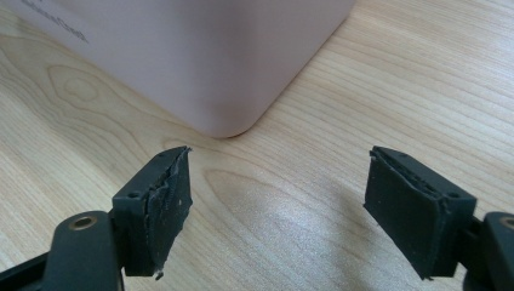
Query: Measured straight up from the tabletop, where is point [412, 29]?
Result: Its height is 0.0 centimetres.
